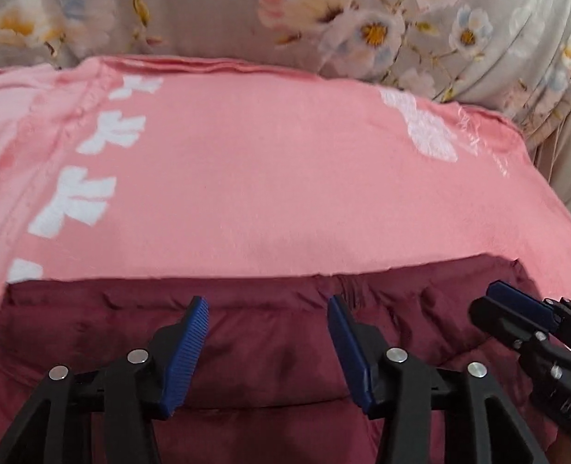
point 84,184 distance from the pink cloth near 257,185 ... 210 millimeters
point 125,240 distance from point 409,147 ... 466 millimeters
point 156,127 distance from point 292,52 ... 328 millimeters
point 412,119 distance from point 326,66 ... 225 millimeters
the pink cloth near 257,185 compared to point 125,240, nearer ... point 125,240
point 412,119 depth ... 551 millimeters
